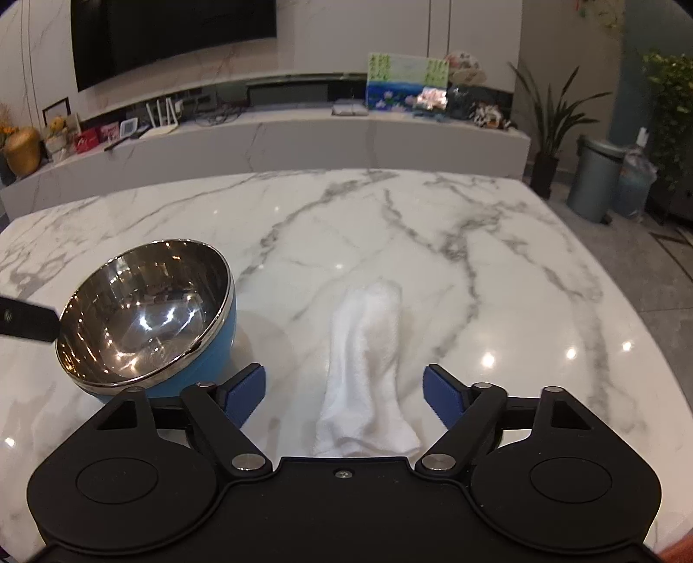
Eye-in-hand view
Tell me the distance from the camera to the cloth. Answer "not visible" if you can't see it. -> Around 19.5cm.
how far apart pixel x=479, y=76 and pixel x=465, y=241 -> Around 138.0cm.
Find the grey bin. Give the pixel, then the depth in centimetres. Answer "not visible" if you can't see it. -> x=596, y=178, 117.7cm
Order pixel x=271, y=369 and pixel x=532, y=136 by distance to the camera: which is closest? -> Pixel x=271, y=369.
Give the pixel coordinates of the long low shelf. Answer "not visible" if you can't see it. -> x=303, y=134
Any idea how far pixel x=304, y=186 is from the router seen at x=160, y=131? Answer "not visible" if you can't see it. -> Around 135.6cm.
